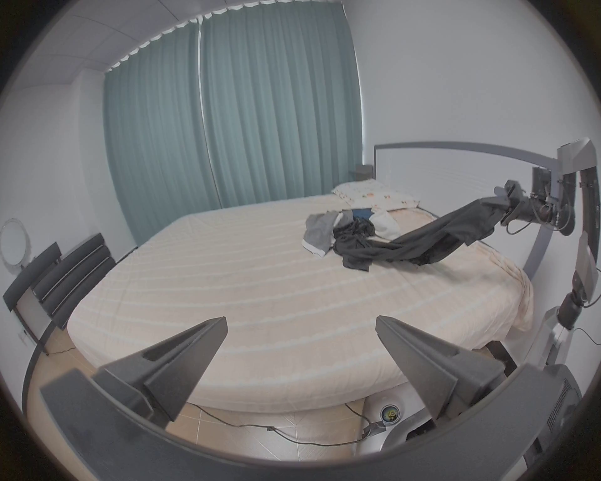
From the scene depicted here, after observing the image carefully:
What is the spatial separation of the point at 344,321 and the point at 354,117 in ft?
6.504

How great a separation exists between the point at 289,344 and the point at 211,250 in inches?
24.26

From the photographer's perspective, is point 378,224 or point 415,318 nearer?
point 415,318

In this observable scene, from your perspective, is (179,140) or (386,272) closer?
(386,272)

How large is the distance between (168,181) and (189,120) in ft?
2.516

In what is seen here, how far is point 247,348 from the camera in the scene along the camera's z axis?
316 millimetres

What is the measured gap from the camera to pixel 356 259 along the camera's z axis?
54.9cm

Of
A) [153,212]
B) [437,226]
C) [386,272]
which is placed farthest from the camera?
[153,212]

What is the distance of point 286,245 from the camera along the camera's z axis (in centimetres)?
72.2

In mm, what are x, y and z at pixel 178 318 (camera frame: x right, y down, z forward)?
(-362, 234, 385)

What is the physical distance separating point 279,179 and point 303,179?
0.266 meters

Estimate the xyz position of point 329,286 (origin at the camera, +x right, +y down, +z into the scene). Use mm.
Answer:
(90, 139, 475)

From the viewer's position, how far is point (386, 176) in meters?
1.247

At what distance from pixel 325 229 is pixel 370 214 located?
0.253m

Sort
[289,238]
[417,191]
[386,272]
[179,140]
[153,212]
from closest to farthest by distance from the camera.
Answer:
[386,272] < [289,238] < [417,191] < [179,140] < [153,212]

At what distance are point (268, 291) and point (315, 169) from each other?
158.5 centimetres

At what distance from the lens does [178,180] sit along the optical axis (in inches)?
62.87

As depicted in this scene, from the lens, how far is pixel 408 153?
3.019 feet

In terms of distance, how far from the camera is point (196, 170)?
5.159 feet

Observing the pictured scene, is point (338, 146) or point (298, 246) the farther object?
point (338, 146)

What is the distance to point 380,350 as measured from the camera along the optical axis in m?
0.281

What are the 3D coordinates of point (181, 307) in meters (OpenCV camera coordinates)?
(-0.380, 0.214, 0.427)

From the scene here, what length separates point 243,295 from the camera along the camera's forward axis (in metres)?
0.470
